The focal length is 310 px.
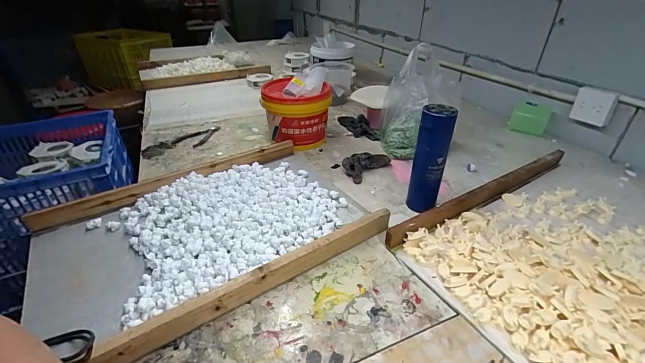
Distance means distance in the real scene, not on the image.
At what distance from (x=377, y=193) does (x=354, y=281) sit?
0.870 ft

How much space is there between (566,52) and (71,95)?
8.680 ft

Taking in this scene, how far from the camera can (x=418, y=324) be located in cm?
46.9

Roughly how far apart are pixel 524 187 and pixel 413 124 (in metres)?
0.32

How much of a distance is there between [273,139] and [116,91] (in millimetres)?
1793

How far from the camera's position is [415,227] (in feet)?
1.94

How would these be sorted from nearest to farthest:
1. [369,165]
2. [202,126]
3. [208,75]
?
[369,165], [202,126], [208,75]

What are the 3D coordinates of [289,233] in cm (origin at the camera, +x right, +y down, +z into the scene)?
(-6.1, 9.8, 58.8)

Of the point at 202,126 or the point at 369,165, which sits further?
the point at 202,126

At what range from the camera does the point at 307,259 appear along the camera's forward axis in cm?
53.0

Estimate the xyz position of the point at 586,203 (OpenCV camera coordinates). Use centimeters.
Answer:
(57.1, 4.8, 68.2)

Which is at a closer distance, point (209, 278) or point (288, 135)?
point (209, 278)

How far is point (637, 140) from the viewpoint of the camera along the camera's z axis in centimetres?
83.4

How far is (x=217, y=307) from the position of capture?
0.46m

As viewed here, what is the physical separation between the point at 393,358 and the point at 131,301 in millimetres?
389

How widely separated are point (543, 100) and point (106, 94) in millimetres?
2490

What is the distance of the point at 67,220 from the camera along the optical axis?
0.63 m

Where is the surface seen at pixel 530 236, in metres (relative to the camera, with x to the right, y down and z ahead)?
(0.393, 0.103, 0.596)

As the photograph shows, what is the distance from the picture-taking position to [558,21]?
3.087ft

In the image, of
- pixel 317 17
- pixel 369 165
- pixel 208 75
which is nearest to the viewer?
pixel 369 165

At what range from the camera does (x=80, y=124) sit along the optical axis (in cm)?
109.8

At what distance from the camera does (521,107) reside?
1030 millimetres

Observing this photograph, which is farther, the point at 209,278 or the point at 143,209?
the point at 143,209
